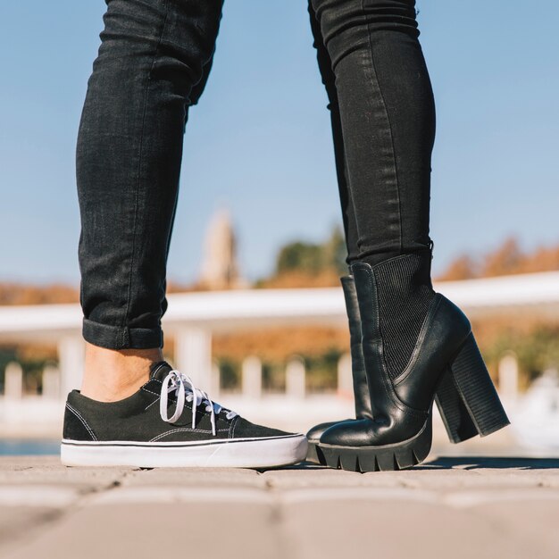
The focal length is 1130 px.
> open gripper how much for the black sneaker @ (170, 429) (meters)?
Best guess: 0.115 m.
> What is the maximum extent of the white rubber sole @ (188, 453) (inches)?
11.5 in, roughly.
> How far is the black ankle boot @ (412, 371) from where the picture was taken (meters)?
I'd say 1.386 m.
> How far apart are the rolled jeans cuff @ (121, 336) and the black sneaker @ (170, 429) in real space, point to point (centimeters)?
Straight line: 13.0 cm.
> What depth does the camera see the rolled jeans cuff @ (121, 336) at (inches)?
Depth: 52.7 in.
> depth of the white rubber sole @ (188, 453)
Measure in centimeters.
About 135.3 cm.
